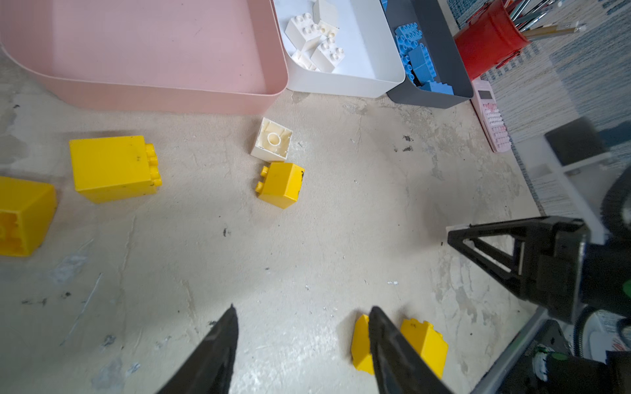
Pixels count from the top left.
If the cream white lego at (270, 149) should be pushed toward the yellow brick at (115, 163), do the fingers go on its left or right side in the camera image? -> right
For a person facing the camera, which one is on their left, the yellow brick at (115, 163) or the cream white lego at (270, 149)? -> the cream white lego
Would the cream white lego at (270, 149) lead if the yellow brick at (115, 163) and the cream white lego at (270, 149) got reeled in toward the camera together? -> no
